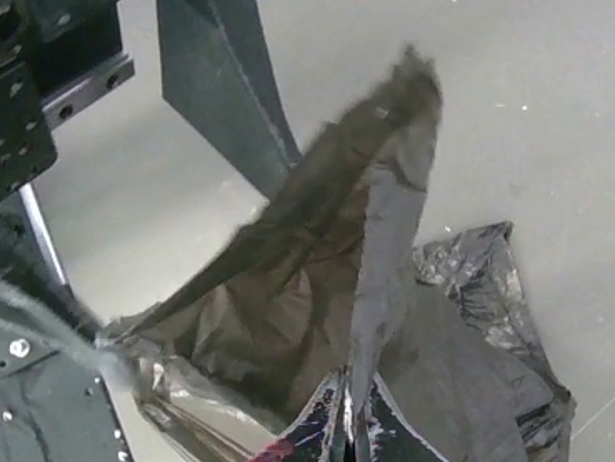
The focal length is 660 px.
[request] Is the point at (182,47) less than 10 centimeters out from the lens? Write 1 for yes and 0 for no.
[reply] 0
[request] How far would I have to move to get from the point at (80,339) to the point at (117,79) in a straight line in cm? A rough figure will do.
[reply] 10 centimeters
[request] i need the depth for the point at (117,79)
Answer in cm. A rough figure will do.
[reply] 24 centimeters
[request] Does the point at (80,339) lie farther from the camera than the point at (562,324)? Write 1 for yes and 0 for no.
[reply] 0
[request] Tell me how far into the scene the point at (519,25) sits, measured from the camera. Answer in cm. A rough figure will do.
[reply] 49 centimeters
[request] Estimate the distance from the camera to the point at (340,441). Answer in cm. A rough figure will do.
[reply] 10 centimeters
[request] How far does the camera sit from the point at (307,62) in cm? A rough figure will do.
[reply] 53 centimeters
